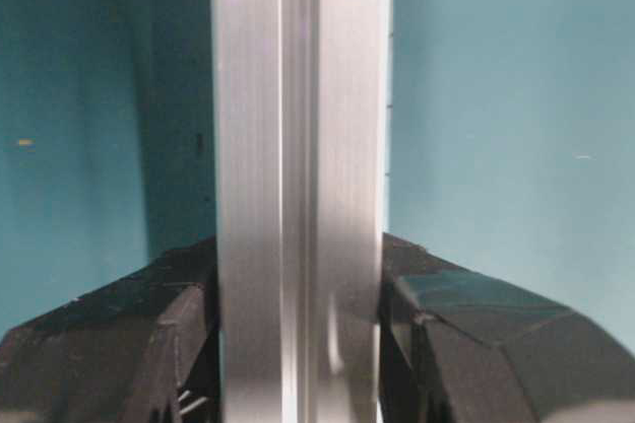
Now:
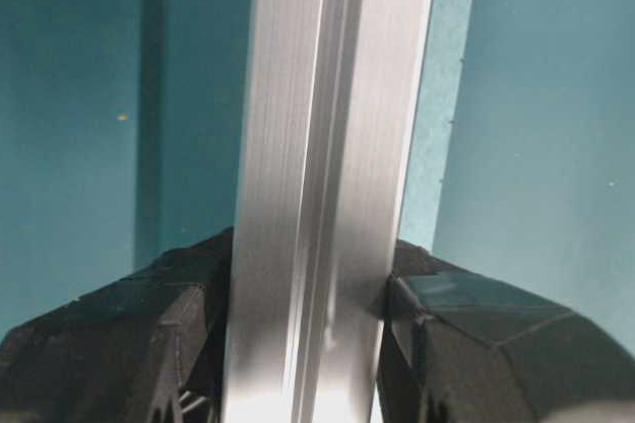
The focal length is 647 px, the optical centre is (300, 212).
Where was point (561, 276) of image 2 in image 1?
[516, 244]
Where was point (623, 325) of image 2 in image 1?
[594, 290]
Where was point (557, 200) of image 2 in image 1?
[499, 161]
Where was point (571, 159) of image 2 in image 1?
[507, 114]
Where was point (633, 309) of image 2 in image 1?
[603, 272]
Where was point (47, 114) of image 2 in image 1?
out of view
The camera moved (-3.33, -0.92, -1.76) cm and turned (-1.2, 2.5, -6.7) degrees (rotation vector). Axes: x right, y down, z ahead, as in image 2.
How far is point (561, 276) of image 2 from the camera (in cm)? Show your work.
In image 1: (516, 244)
Lens distortion: small
Corrected for the turn = (516, 244) rotated by (1.2, -2.5, 6.7) degrees = (481, 253)
Shift in x = 481 − 561 = -80 px
Pixels from centre = 481 − 300 = 181 px
Depth = (focal length × move right − pixels from centre × move ahead) ÷ shift = (647 × (-3.33) − 181 × (-1.76)) ÷ (-80) = (-2154.51 − (-318.56)) ÷ (-80) = -1835.95 ÷ (-80) = 22.9 cm
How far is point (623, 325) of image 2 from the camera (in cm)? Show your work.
In image 1: (594, 290)
Lens distortion: small
Corrected for the turn = (594, 290) rotated by (1.2, -2.5, 6.7) degrees = (550, 306)
Shift in x = 550 − 623 = -73 px
Pixels from centre = 550 − 300 = 250 px
Depth = (focal length × move right − pixels from centre × move ahead) ÷ shift = (647 × (-3.33) − 250 × (-1.76)) ÷ (-73) = (-2154.51 − (-440)) ÷ (-73) = -1714.51 ÷ (-73) = 23.5 cm
